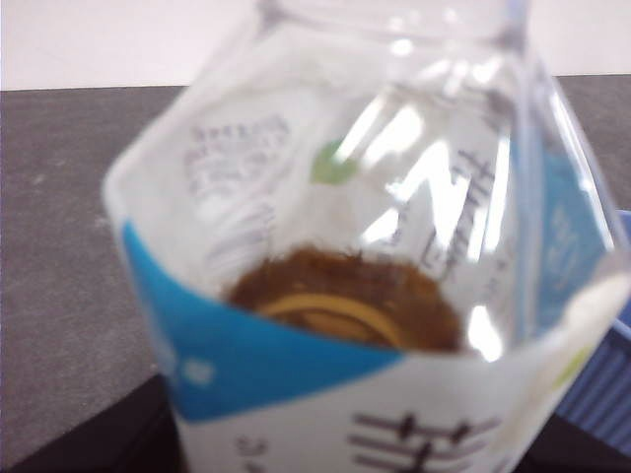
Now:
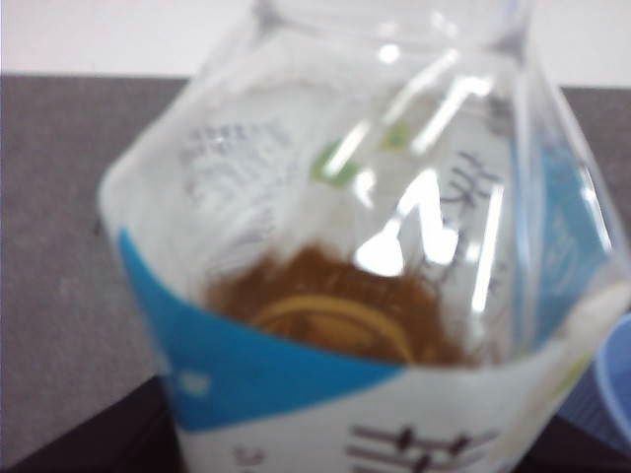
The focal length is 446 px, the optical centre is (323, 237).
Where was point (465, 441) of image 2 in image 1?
on the gripper
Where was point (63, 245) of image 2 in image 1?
out of view
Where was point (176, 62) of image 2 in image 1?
[56, 64]
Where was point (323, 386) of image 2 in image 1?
on the gripper
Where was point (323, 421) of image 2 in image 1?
moved
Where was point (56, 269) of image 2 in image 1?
out of view
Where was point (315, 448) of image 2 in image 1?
moved
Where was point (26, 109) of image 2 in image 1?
out of view
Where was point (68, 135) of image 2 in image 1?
out of view
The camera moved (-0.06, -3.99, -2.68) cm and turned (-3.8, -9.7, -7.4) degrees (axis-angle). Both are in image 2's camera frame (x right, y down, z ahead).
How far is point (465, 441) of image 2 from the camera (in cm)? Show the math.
Same point in image 1: it moves with the camera, so can't triangulate
Estimated depth ≈ 8.0 cm
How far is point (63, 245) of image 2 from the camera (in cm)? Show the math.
Same point in image 1: out of view, so can't triangulate
Estimated depth ≈ 33.8 cm
